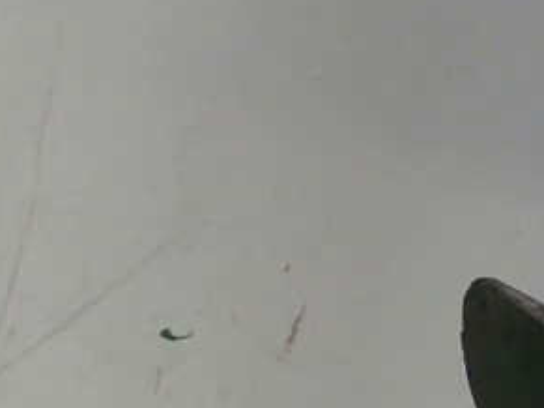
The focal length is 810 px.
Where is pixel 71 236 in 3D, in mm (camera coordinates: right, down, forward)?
(-80, 13, 319)

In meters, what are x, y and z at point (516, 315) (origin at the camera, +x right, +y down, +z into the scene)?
(0.037, 0.017, 0.125)

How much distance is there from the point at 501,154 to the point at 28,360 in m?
0.203

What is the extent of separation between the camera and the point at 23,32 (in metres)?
0.331

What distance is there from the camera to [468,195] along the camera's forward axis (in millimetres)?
320

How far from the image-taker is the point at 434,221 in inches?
12.55

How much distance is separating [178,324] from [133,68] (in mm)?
106

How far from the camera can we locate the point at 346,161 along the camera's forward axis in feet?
1.058

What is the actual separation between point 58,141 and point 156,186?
0.044 metres

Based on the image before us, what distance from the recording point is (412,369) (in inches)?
12.24

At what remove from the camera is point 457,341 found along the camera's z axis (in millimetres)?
312

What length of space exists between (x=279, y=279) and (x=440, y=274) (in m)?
0.062

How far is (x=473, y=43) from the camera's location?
329 mm

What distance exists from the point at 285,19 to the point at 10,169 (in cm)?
12.8

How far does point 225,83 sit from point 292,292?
8.9cm

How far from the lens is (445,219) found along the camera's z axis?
1.046 feet

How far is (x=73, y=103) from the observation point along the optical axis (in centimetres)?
32.6

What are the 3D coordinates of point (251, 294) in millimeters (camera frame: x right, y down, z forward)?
(-9, 35, 315)
